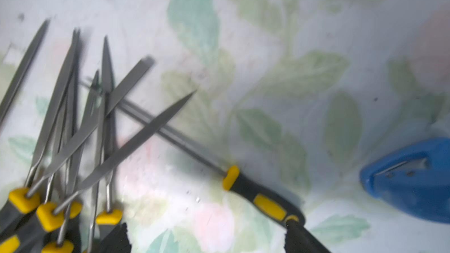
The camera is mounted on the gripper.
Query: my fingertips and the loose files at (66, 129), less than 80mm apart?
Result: No.
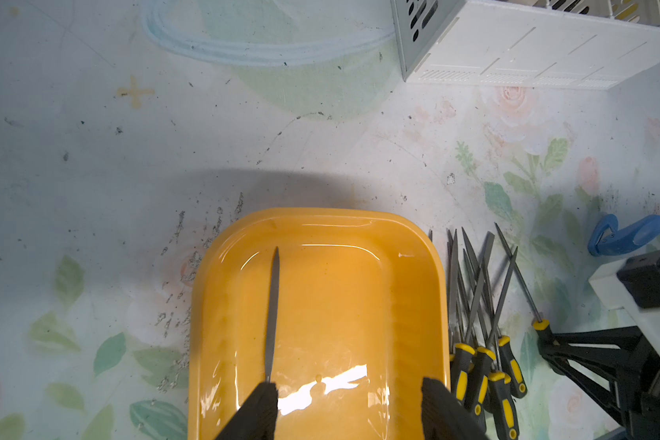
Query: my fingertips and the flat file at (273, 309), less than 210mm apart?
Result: Yes.
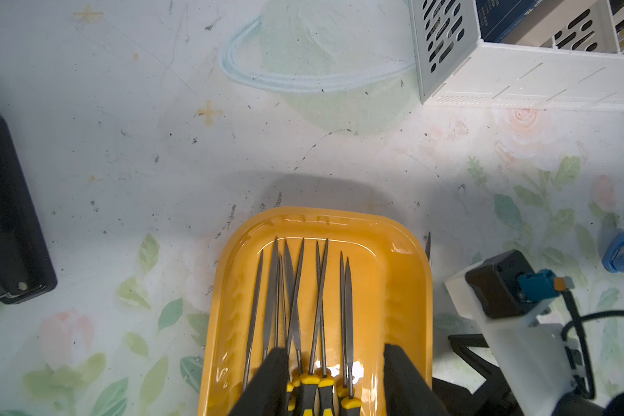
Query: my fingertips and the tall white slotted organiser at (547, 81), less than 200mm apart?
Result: No.
